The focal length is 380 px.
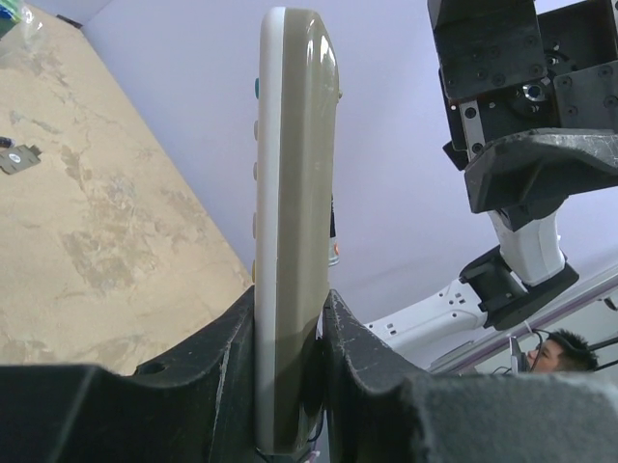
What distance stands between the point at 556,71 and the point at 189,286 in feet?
1.66

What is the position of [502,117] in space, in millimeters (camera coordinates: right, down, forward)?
(104, -65, 207)

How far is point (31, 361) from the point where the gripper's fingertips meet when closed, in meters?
0.28

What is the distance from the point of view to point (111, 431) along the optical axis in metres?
0.04

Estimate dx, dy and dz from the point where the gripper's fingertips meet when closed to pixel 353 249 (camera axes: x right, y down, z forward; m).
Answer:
(0.090, 0.007, 0.649)

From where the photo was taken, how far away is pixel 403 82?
2.414 feet

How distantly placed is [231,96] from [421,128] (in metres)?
0.39

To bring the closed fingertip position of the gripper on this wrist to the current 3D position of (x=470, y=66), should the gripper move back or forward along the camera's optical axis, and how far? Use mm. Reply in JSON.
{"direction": "forward", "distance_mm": 52}

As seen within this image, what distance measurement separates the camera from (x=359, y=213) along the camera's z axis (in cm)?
78.4

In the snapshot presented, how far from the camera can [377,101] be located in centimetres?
74.6

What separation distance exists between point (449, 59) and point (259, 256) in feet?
0.54

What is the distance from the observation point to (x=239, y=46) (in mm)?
754

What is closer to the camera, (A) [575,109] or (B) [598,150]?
(B) [598,150]

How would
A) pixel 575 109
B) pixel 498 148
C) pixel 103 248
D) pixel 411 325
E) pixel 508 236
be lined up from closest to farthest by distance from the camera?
pixel 498 148, pixel 575 109, pixel 508 236, pixel 103 248, pixel 411 325

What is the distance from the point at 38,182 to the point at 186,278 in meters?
0.23

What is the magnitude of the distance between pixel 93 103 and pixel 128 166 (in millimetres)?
124

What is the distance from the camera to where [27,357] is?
0.971 feet

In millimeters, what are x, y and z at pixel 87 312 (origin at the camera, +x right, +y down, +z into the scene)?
(-226, 77, 370)

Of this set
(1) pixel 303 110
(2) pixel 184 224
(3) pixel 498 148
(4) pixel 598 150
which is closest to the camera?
(1) pixel 303 110

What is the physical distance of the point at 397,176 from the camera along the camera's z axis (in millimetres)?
765

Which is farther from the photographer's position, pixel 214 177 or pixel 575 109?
pixel 214 177

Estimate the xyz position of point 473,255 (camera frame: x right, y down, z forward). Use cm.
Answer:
(32.7, 4.3, 77.4)

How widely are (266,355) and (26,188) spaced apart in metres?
0.42

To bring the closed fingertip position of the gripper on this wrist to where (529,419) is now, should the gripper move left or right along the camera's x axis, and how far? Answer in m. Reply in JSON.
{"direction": "right", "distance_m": 0.026}

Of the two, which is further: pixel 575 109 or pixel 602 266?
pixel 602 266

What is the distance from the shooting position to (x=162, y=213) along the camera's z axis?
612 mm

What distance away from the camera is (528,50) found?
0.639 ft
